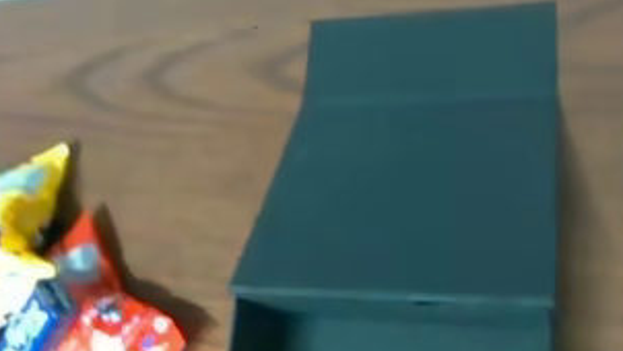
Identify whichever of the spot at pixel column 601, row 219 and the spot at pixel column 324, row 13 lies farther from the camera.
=> The spot at pixel column 324, row 13
Estimate the real-world distance between the spot at pixel column 335, row 25 and the spot at pixel column 87, row 306. Give it in inches.
=> 11.6 inches
Quick one: depth of the spot at pixel column 102, row 56 in inches?
=> 25.5 inches
How much distance separates the camera from the spot at pixel column 11, row 343 in inches?
=> 20.5 inches
If you stretched a string from the spot at pixel column 102, row 56 straight to the spot at pixel column 67, row 129, how long would it be in inches?
=> 2.9 inches
Is the spot at pixel column 335, row 25 more than 9.2 inches from where the picture was taken?
=> Yep
